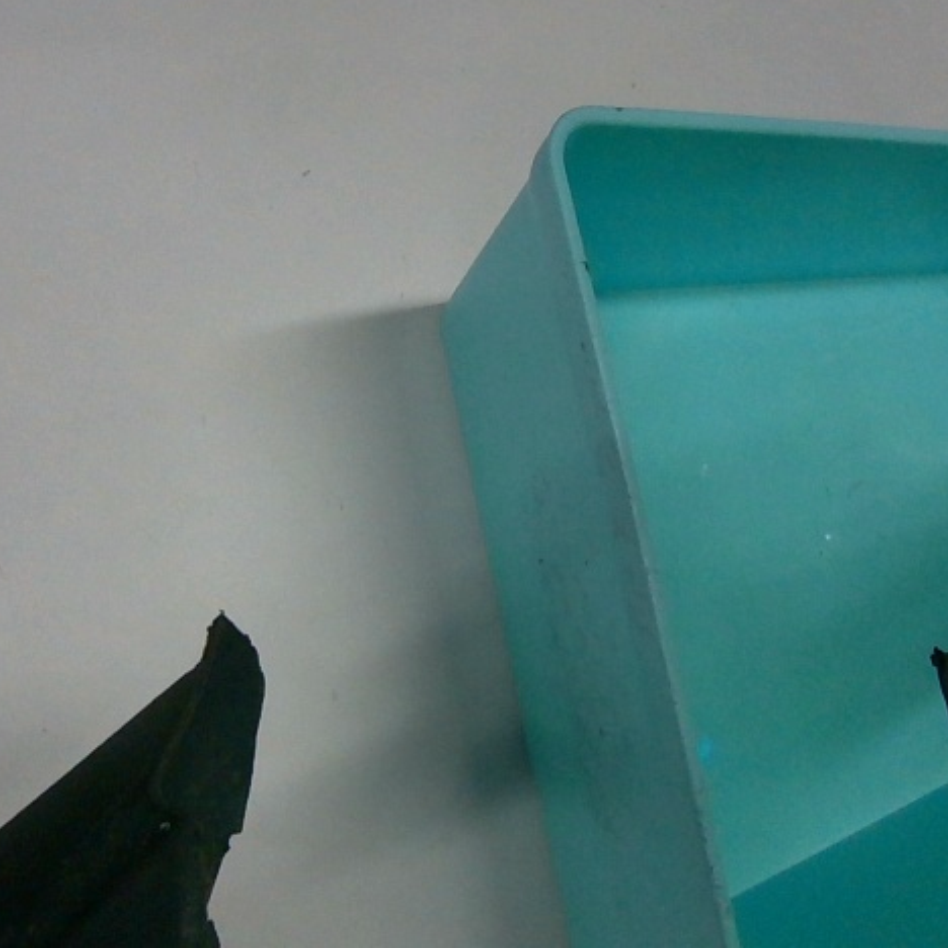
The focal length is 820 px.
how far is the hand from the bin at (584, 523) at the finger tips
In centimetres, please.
8.8 centimetres.
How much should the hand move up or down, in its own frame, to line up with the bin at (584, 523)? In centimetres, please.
Down: 3.4 centimetres.
